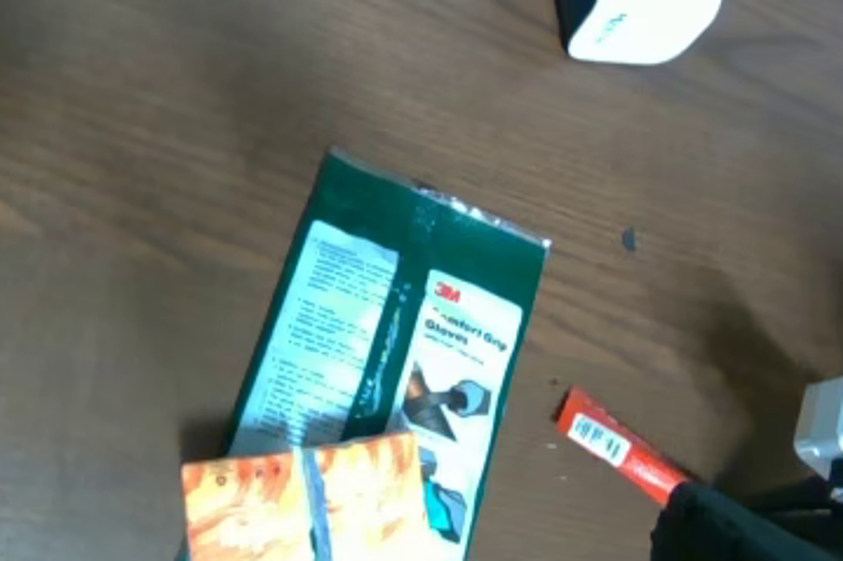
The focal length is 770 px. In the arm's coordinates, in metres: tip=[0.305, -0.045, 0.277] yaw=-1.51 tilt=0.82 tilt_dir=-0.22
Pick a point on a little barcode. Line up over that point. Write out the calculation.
Little barcode: at (588, 433)
Spot straight below the gripper: (138, 511)
Offset right in the picture ≈ 0.243 m
Offset up in the picture ≈ 0.043 m
Picture right, in the arm's axes = (cos(yaw), sin(yaw)) = (cos(-1.51), sin(-1.51)) = (0.061, -0.998)
Picture up, in the arm's axes = (-sin(yaw), cos(yaw)) = (0.998, 0.061)
Move = offset right × picture right + offset up × picture up = 0.243 × (0.061, -0.998) + 0.043 × (0.998, 0.061) = (0.058, -0.240) m
New position = tip + move = (0.305, -0.045) + (0.058, -0.240) = (0.363, -0.285) m
Distance to move = √(0.058² + (-0.240)²) = 0.247 m
Lined up before moving (within 0.02 m)? 0.247 ≥ 0.02, so no
